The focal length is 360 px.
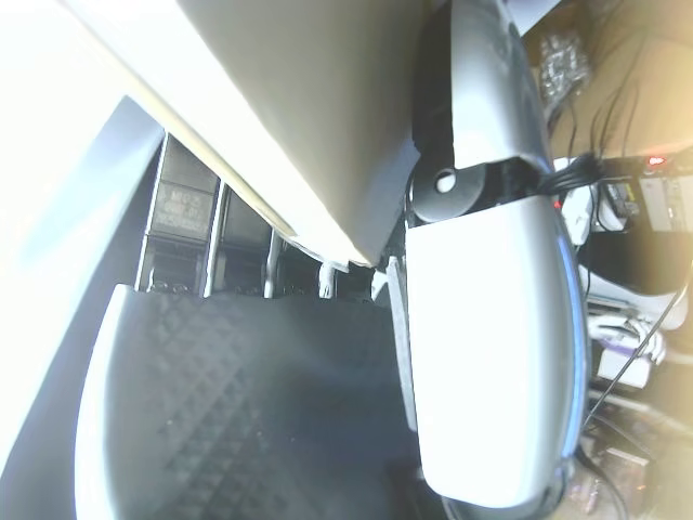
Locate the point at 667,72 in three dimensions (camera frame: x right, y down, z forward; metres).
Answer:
(0.620, -0.427, 0.690)

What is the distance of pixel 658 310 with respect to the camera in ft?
3.228

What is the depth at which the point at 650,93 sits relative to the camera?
0.702 metres

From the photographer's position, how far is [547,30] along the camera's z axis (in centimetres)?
88.4

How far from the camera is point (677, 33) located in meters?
0.702

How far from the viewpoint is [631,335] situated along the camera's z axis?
1.082 meters

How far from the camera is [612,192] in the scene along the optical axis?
74.5 cm

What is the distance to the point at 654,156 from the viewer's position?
658mm

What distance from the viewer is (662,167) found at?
64.8cm

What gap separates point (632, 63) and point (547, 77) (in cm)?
18.5

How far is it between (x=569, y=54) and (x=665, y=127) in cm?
34.1

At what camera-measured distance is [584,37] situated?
0.926m

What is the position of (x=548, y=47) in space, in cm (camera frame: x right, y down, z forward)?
(46.8, -58.5, 86.2)

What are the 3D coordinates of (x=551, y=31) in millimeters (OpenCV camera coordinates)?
(484, -632, 873)
